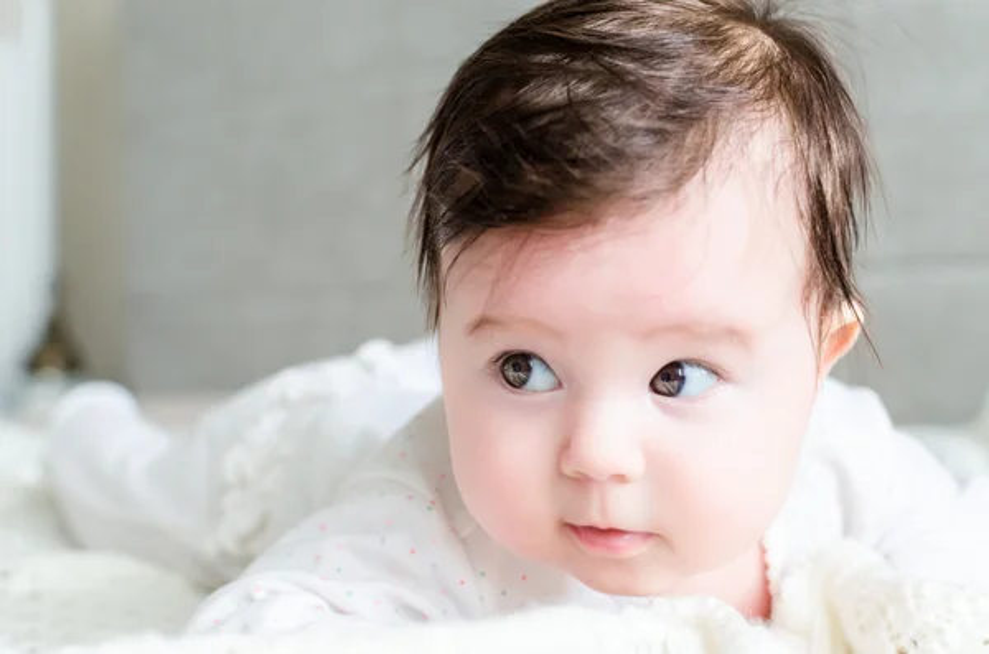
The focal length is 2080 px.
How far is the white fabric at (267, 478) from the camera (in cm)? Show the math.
Opposite edges: (48, 451), (439, 392)
Physical size ≈ 15.6 cm
Size in pixels = √((439 - 48)² + (451 - 392)²) = 395 px
Depth = focal length · physical size / size in pixels = 2080 · 15.6 / 395 = 82.1 cm
